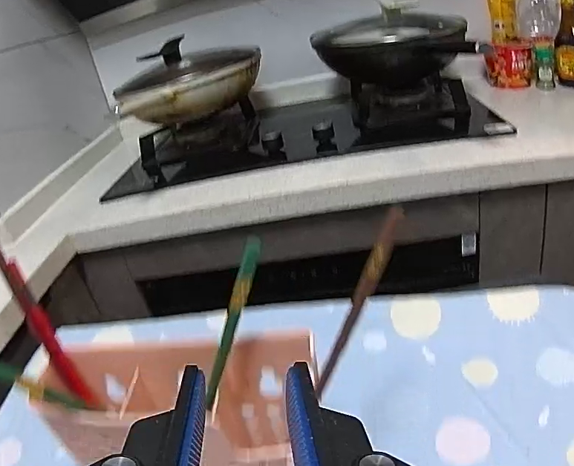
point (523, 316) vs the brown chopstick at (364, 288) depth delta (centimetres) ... 17.3
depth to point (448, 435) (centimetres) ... 33.5
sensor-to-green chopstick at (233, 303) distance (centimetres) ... 25.6
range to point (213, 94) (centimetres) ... 83.3
